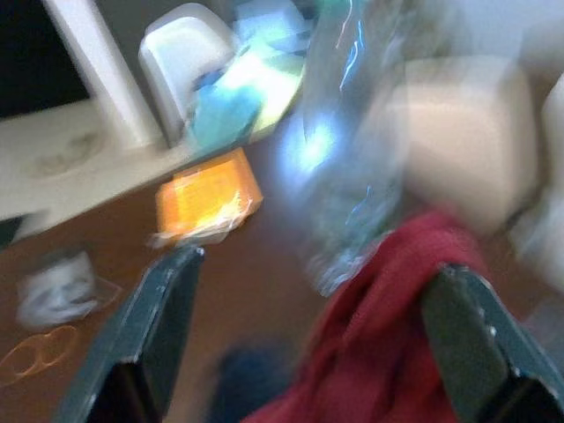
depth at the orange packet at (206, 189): 22.1 inches.
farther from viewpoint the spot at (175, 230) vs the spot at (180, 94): The spot at (180, 94).
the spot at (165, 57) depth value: 39.8 inches.
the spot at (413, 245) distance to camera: 3.7 inches.
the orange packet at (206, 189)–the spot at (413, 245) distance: 19.5 inches.
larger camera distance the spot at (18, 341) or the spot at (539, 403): The spot at (18, 341).
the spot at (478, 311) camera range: 3.1 inches.
